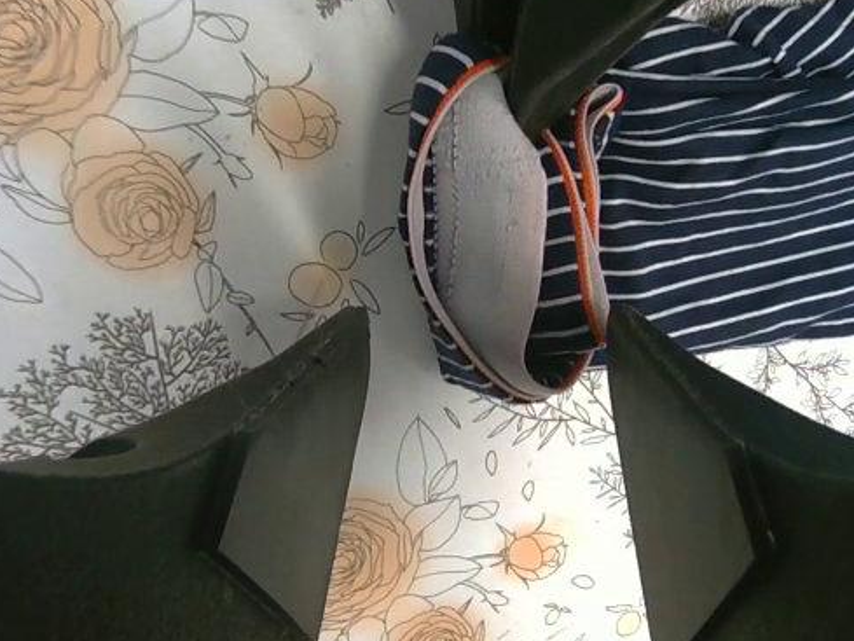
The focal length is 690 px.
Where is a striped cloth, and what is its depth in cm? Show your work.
Position in the image: (825, 170)
Endpoints: (747, 11), (798, 337)
Span in the image = √((798 − 747)² + (337 − 11)²) = 330 px
Physical span ≈ 9.3 cm
Distance from the camera = focal length × physical span / span in the image = 690 × 9.3 / 330 = 19.4 cm
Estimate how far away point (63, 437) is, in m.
0.155
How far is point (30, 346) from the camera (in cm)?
14.9
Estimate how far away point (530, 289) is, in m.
0.149
